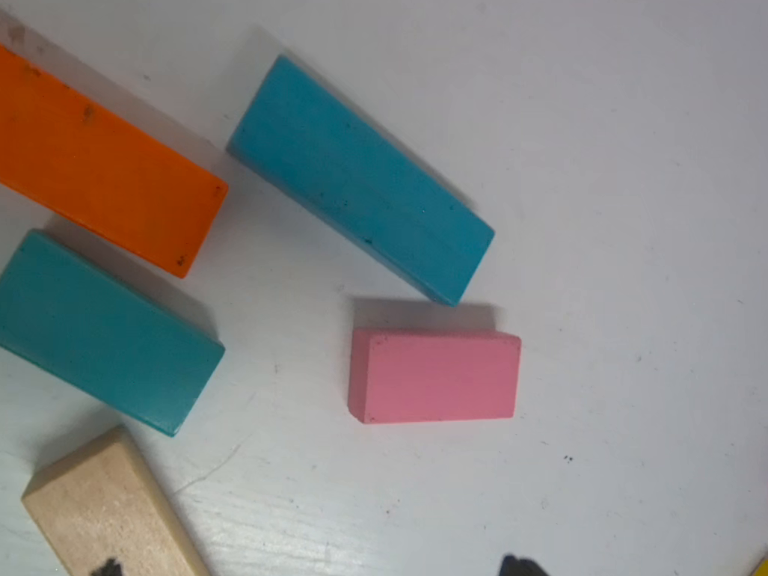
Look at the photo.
gripper aperture needed for the short pink wooden block at (436, 377)? about 3.1 cm
What depth would a depth sensor at the camera report for the short pink wooden block at (436, 377)? about 17.1 cm
What is the maximum extent of the short pink wooden block at (436, 377)? about 6.1 cm
